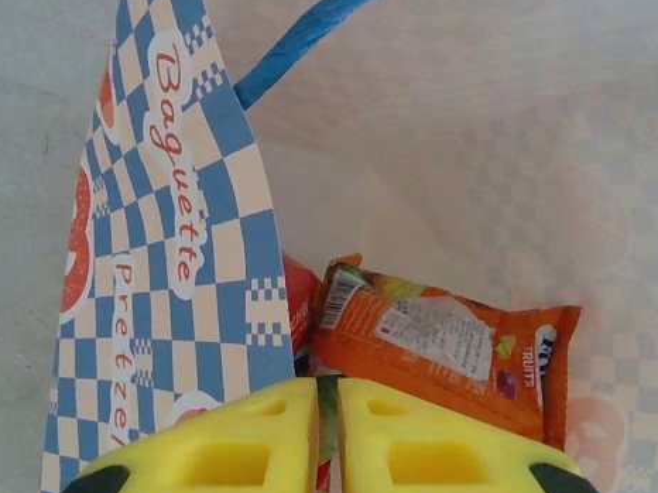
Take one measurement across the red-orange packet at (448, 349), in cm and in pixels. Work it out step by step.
True span ≈ 13.7 cm
Opposite edges: (316, 318), (567, 377)
Apparent span = sqrt((567 - 316)^2 + (377 - 318)^2) = 258 px
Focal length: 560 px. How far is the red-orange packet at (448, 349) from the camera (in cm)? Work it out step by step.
Distance = focal length * true span / apparent span = 560 * 13.7 / 258 = 29.7 cm
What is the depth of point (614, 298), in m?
0.285
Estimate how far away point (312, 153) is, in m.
0.398
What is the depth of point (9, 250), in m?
0.309
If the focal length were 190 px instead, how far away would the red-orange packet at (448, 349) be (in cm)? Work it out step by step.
Distance = focal length * true span / apparent span = 190 * 13.7 / 258 = 10.1 cm
